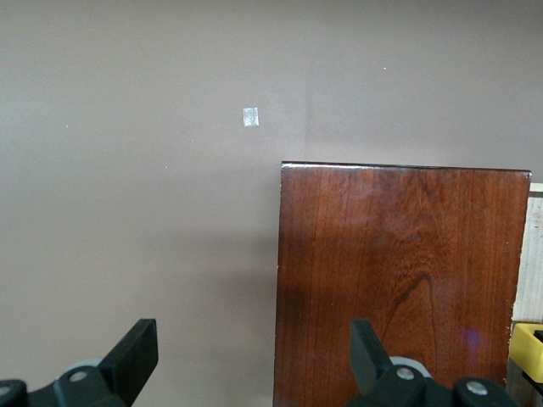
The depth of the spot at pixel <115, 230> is 0.57 metres.
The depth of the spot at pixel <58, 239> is 0.58 metres.
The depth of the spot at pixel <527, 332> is 0.41 metres.
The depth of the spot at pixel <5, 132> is 0.56 metres.
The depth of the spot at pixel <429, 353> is 0.36 metres.
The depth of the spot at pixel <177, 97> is 0.54 metres.
